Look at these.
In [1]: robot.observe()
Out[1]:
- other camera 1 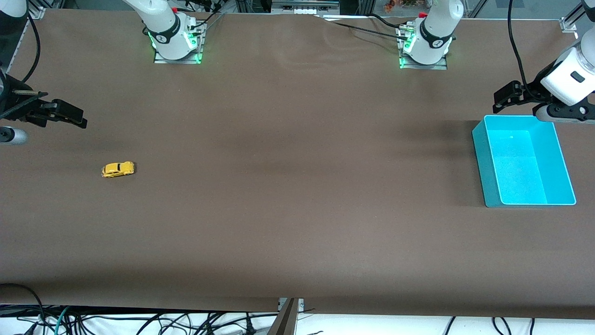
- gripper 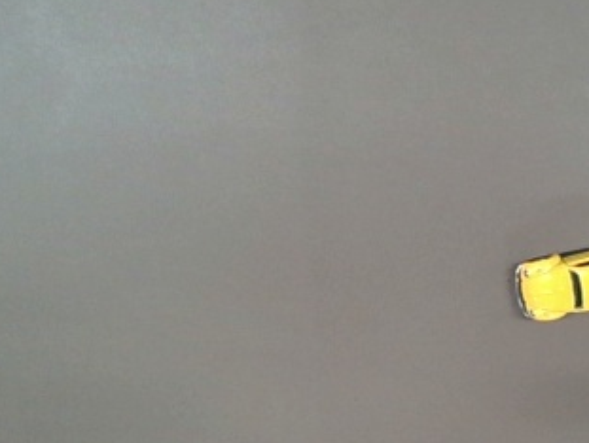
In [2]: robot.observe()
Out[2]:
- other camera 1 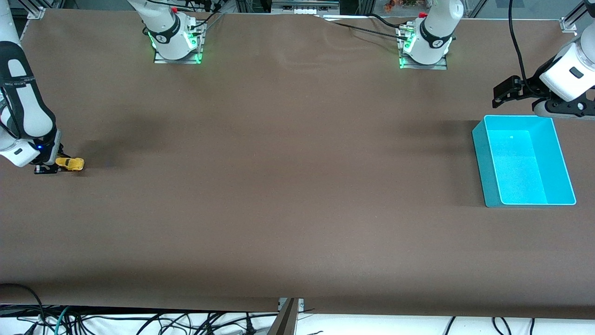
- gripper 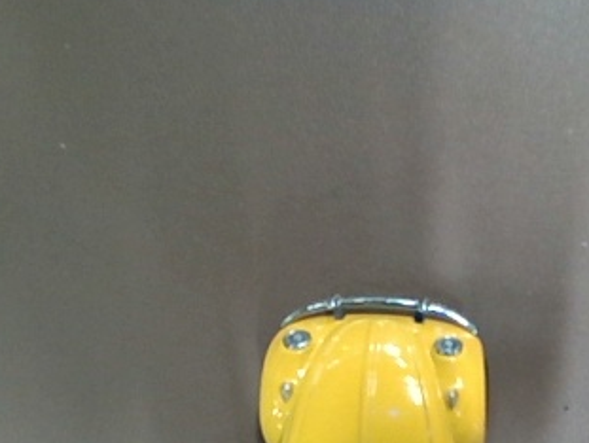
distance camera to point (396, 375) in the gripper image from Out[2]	138 millimeters
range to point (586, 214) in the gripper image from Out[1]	534 millimeters
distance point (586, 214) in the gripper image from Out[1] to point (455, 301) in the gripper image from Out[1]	120 millimeters
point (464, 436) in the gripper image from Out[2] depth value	140 millimeters
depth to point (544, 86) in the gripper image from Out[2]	157 millimeters
